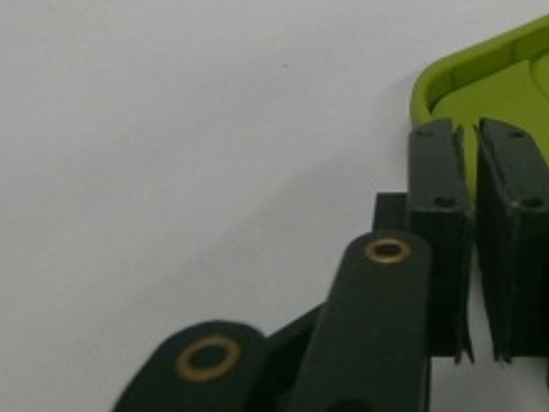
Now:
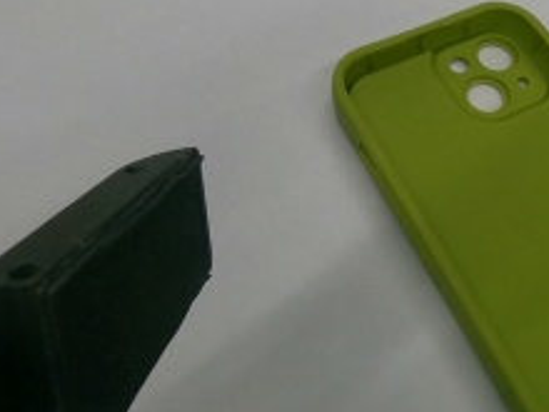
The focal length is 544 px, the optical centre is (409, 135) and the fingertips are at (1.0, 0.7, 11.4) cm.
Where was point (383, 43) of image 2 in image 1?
[472, 51]
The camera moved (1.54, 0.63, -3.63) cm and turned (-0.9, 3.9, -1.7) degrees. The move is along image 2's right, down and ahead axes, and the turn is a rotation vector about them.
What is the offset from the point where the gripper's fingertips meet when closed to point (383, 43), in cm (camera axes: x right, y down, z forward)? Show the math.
In image 1: (472, 51)
Lens distortion: small
Corrected for the turn = (472, 51) rotated by (0.9, -3.9, 1.7) degrees = (437, 44)
Shift in x = 437 - 383 = 54 px
Pixels from centre = 437 - 409 = 28 px
Depth = (focal length * move right - pixels from centre * move ahead) / shift = (544 * 1.54 - 28 * (-3.63)) / 54 = (837.76 - (-101.64)) / 54 = 939.4 / 54 = 17.4 cm
Right of the camera = (x - centre x) * depth / focal length = (383 - 409) * 17.4 / 544 = -0.8 cm
Down from the camera = (y - centre y) * depth / focal length = (43 - 135) * 17.4 / 544 = -2.9 cm
From the fingertips = (right, down, depth) - fingertips = (-0.8, -2.9, 17.4) - (1.0, 0.7, 11.4) = (-1.8, -3.6, 6.0) cm
Between the fingers? no
